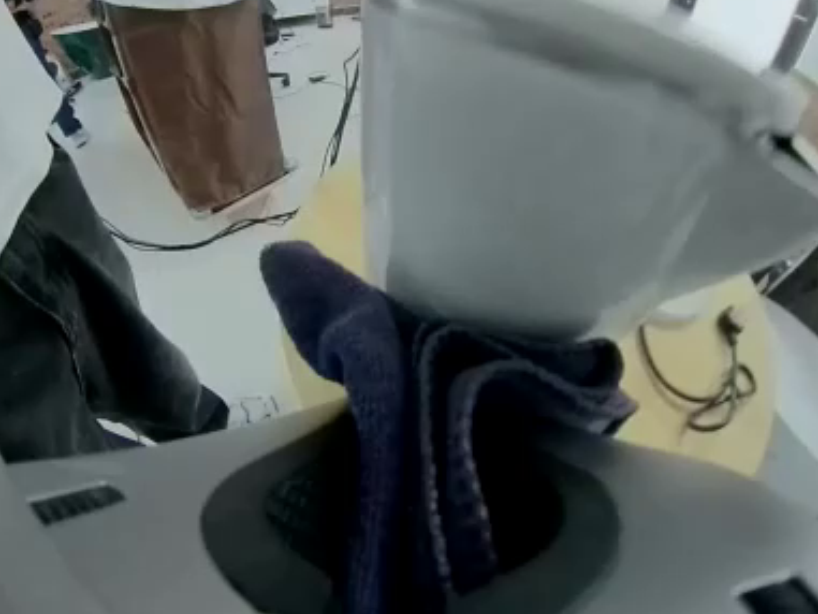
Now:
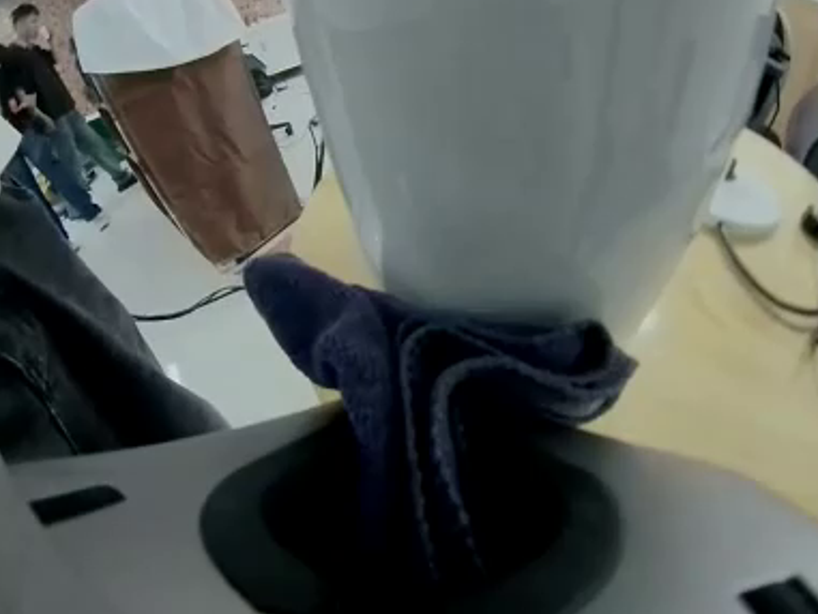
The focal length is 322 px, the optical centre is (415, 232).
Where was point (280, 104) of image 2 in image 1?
[282, 51]
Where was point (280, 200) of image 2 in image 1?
[265, 158]
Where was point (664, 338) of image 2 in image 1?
hidden
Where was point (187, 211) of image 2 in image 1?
[172, 152]
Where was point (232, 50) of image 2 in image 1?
[250, 3]
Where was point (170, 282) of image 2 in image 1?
[138, 213]
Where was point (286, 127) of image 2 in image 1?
[284, 78]
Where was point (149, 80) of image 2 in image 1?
[159, 19]
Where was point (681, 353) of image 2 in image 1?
hidden
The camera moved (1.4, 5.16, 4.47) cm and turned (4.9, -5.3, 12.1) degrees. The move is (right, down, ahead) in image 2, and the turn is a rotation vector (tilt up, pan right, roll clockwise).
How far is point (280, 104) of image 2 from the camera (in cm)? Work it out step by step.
In image 1: (282, 51)
Lens distortion: too large to triangulate
Depth by eye ≈ 280.7 cm
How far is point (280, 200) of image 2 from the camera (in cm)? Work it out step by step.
In image 1: (265, 158)
Lens distortion: too large to triangulate
Depth by eye ≈ 108.8 cm
